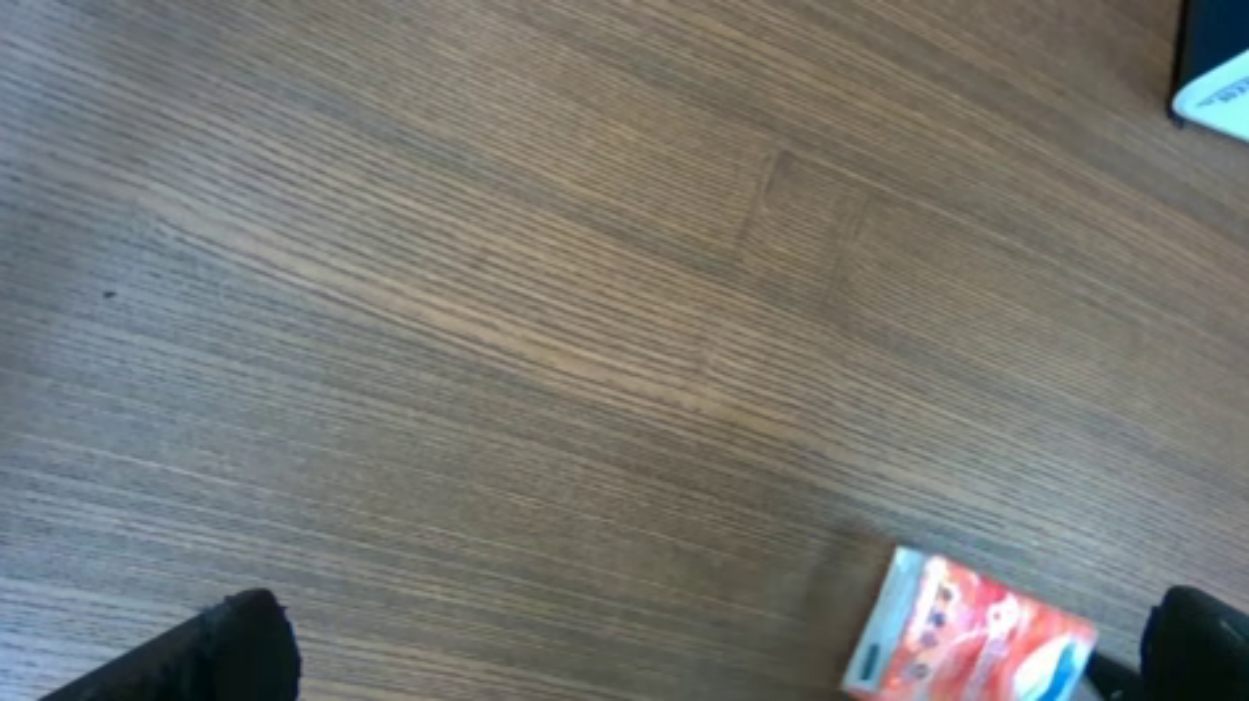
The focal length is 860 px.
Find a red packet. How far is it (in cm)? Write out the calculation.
Position in the image: (971, 657)
Edges: (871, 618), (1068, 699)
Size in the image = sqrt((1068 - 871)^2 + (699 - 618)^2) = 213 px
Actual size: about 6.8 cm
Depth = focal length * actual size / size in the image = 860 * 6.8 / 213 = 27.5 cm
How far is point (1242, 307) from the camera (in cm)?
36.4
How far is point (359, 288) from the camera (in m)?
0.245
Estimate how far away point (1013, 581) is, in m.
0.319
